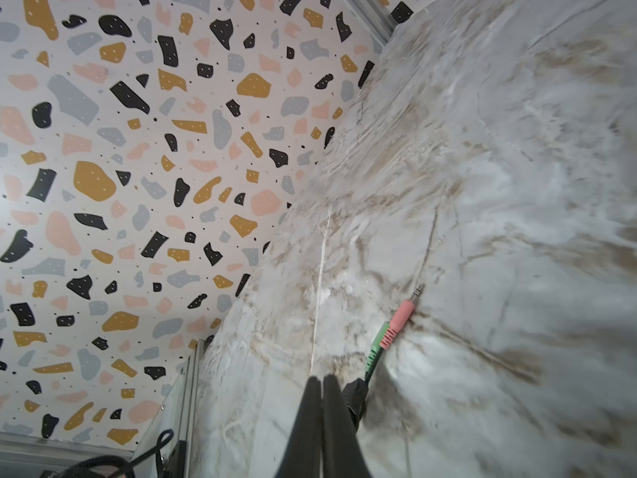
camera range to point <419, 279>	7.5 in
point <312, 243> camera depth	14.2 in
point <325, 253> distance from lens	12.5 in
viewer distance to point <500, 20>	10.0 in
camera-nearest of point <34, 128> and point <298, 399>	point <298, 399>
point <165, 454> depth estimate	15.7 in
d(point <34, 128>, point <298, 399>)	22.0 in
